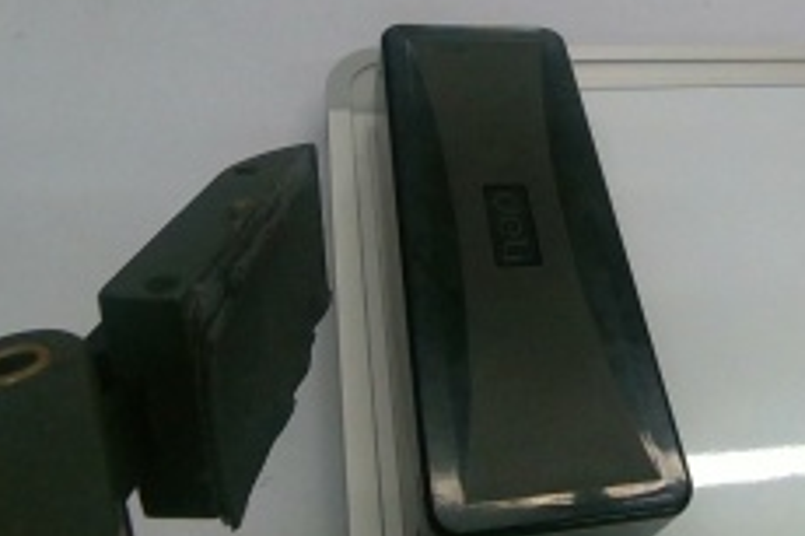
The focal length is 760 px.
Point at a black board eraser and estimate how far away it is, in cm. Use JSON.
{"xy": [554, 478], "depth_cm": 13.4}
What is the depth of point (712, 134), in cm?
23.3
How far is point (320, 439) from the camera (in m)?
0.170
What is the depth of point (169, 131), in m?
0.213
